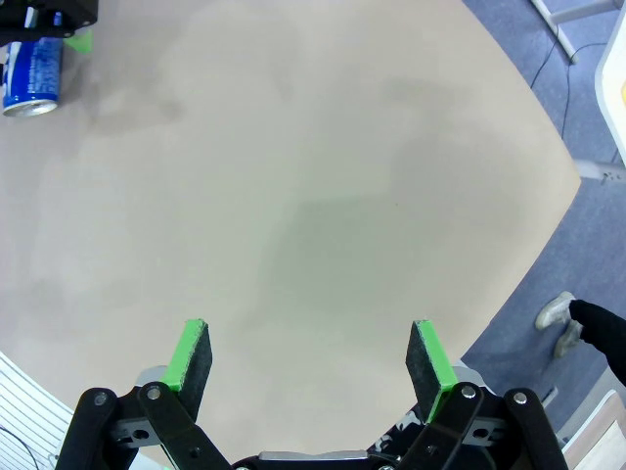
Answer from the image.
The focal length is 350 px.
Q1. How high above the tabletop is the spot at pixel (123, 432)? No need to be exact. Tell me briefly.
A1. It's 22 centimetres up.

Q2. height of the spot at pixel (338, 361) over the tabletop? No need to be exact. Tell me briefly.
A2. It's 0 centimetres up.

